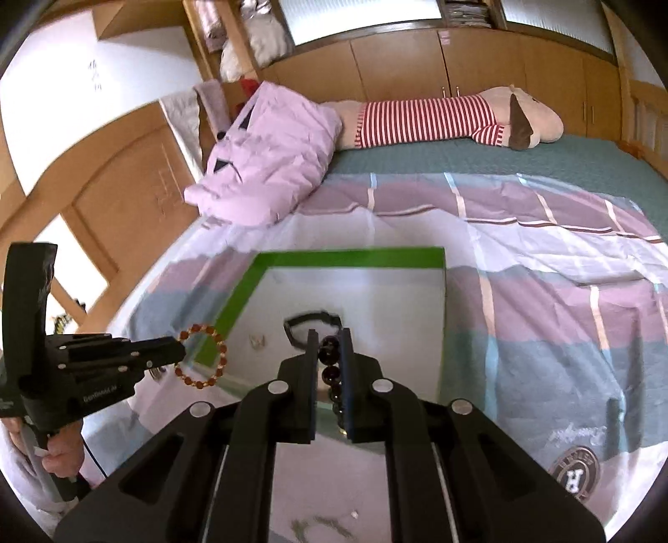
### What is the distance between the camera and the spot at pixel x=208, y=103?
68.0 cm

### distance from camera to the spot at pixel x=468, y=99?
68.0 cm

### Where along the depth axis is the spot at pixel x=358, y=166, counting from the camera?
74.4 cm

